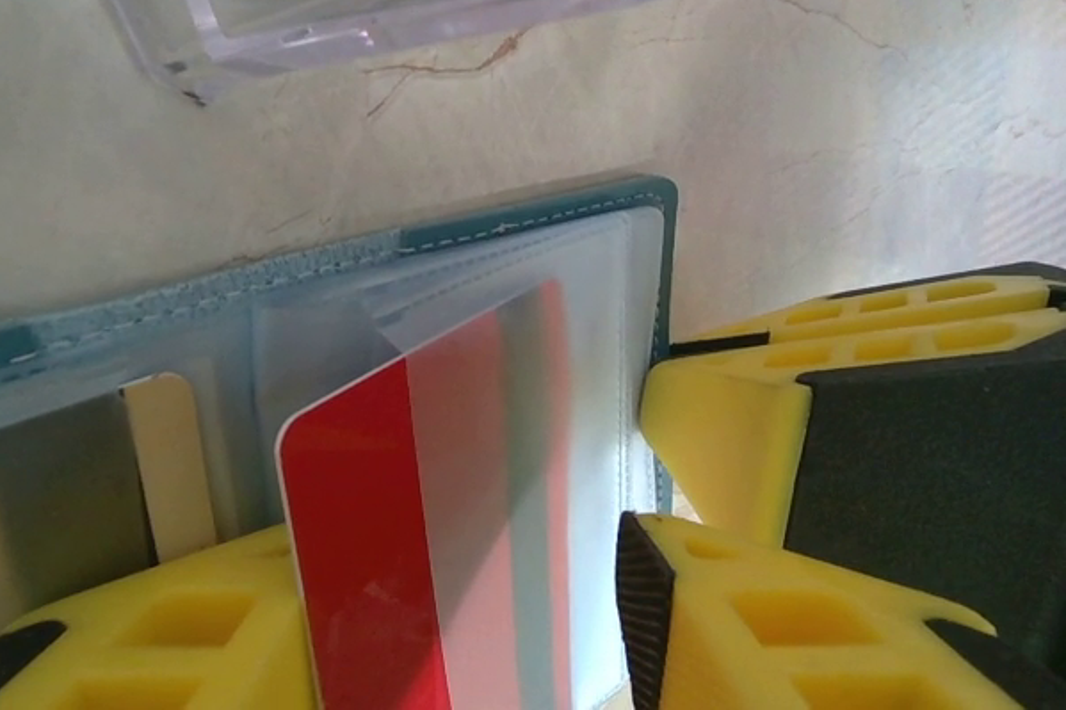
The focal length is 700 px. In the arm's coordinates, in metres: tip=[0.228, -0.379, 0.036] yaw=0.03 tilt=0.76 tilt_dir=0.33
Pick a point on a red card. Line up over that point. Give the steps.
Red card: at (372, 568)
Going straight down, the gripper lands at: (484, 544)
Error right in the image ~ -0.022 m
Error up in the image ~ 0.011 m, after correcting for the viewing angle (in raw pixels, the point is below the landing spot)
Image right, in the arm's axes = (cos(yaw), sin(yaw)) = (cos(0.03), sin(0.03)) = (1.000, 0.030)
Image up, in the arm's axes = (-sin(yaw), cos(yaw)) = (-0.030, 1.000)
Move = error right * image right + error up * image up = -0.022 * (1.000, 0.030) + 0.011 * (-0.030, 1.000) = (-0.022, 0.010) m
Goal = tip + move = (0.228, -0.379) + (-0.022, 0.010) = (0.206, -0.369) m
Distance to move = sqrt((-0.022)**2 + 0.010**2) = 0.024 m
Already lined up (within 0.02 m)? 0.024 >= 0.02, so no
